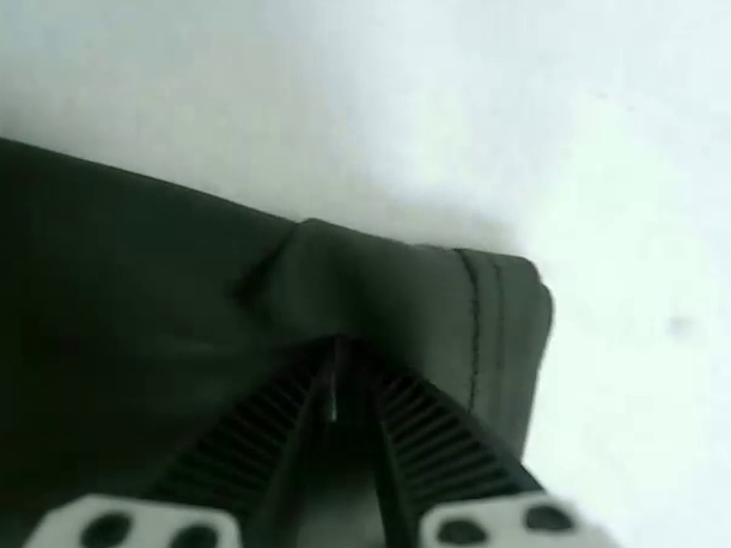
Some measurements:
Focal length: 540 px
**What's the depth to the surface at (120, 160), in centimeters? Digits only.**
12.7

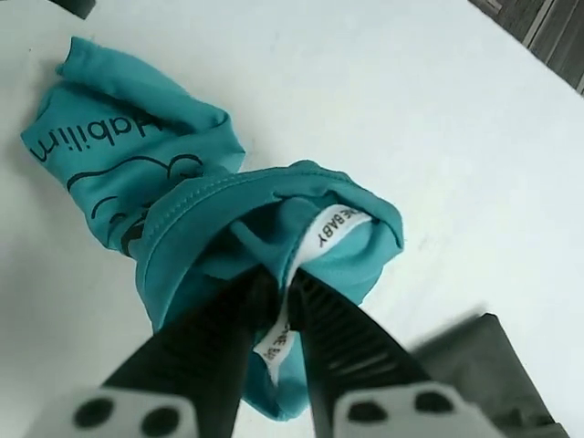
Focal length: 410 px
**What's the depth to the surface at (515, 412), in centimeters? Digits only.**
34.0

